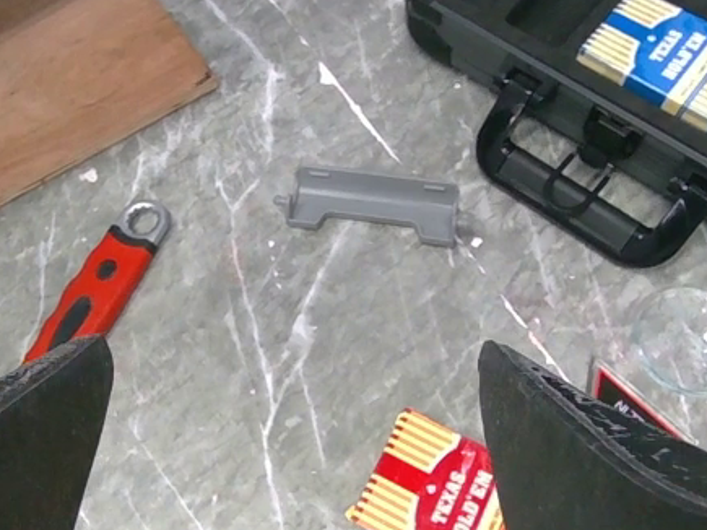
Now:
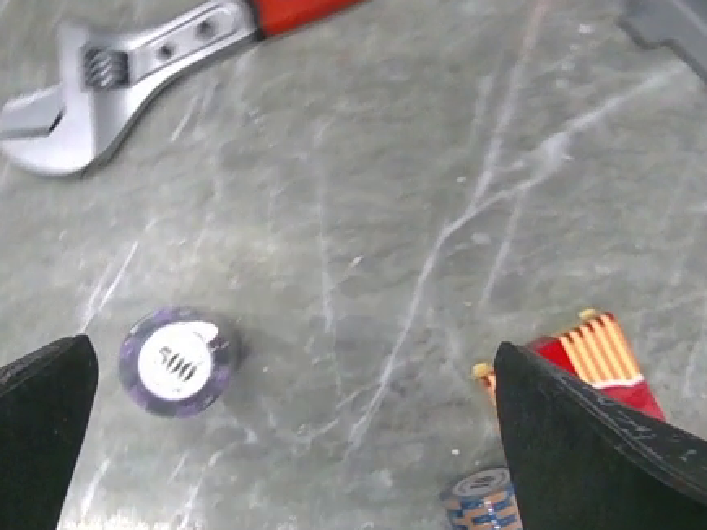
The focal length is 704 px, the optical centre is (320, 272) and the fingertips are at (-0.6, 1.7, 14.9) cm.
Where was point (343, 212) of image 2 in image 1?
[185, 470]
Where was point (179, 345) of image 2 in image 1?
out of view
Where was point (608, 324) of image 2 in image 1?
[411, 417]
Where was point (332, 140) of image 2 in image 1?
[147, 427]
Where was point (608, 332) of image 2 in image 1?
[415, 422]
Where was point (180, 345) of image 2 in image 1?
out of view
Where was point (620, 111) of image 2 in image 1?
[329, 275]
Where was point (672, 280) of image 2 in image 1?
[441, 356]
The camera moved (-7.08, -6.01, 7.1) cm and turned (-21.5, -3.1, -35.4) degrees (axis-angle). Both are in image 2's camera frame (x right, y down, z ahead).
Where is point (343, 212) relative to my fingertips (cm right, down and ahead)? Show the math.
In image 1: (185, 470)
Lens distortion: small
Without the rotation = (185, 470) rotated by (21.5, 3.1, 35.4) degrees = (215, 116)
Shift in x = 215 - 343 = -128 px
Pixels from centre = 215 - 320 = -105 px
Depth = (focal length × move right - pixels from centre × move ahead) / shift = (704 × (-7.08) - (-105) × 7.1) / (-128) = (-4984.32 - (-745.5)) / (-128) = -4238.82 / (-128) = 33.1 cm
Right of the camera = (x - centre x) × depth / focal length = (343 - 320) × 33.1 / 704 = 1.1 cm
Down from the camera = (y - centre y) × depth / focal length = (212 - 272) × 33.1 / 704 = -2.8 cm
Offset = (right, down, depth) - fingertips = (1.1, -2.8, 33.1) - (-0.6, 1.7, 14.9) = (1.7, -4.5, 18.2) cm
Between the fingers? no
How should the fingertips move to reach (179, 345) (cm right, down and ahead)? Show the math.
In image 1: out of view, so can't triangulate
Depth by eye ≈ 25.3 cm
Right of the camera = (x - centre x) × depth / focal length = (179 - 320) × 25.3 / 704 = -5.1 cm
Down from the camera = (y - centre y) × depth / focal length = (345 - 272) × 25.3 / 704 = 2.6 cm
Offset = (right, down, depth) - fingertips = (-5.1, 2.6, 25.3) - (-0.6, 1.7, 14.9) = (-4.5, 0.9, 10.4) cm
Between the fingers? no
